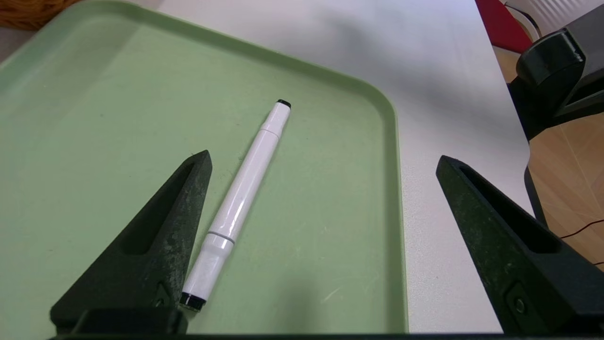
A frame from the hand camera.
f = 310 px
width of the marker? Report lengths in cm.
1.6 cm
How far from the camera would you say the marker is? Report lengths in cm.
17.6 cm
